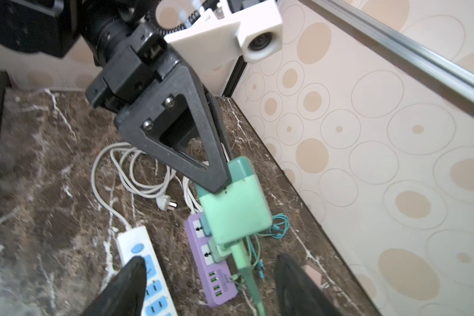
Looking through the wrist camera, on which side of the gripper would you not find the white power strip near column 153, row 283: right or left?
right

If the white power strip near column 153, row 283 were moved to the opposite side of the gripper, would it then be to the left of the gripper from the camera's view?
no

